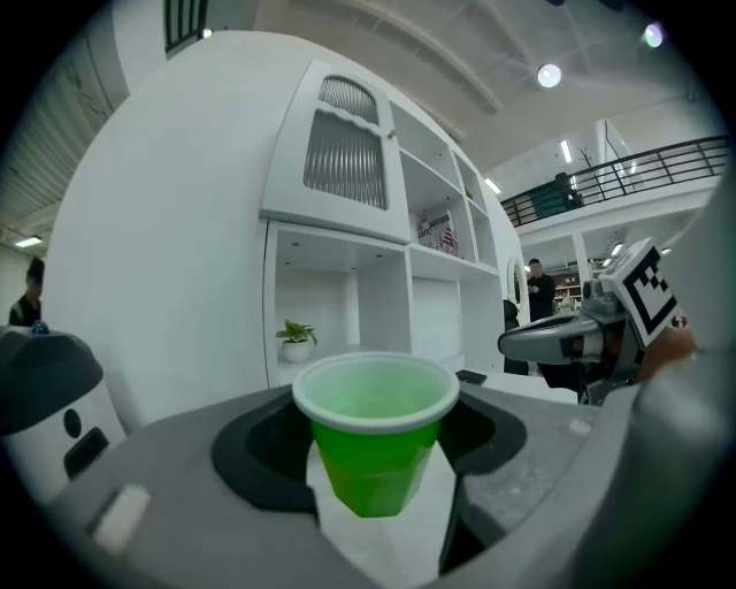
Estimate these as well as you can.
From the viewpoint of this photo, point (428, 443) is 7.0cm away.
The camera sees point (281, 369) at a depth of 27.2cm.
The distance between the lens and the green plastic cup located at (375, 443) is 6.1cm.
The distance from the camera to the small potted plant located at (297, 339) is 32.3cm.
With point (396, 399) set to zero depth, point (490, 273) sits at 57.8cm.
distance from point (434, 178) to the green plastic cup located at (375, 443) is roughly 70.7cm
The distance from the camera to point (359, 155) comes out to 31.5cm.
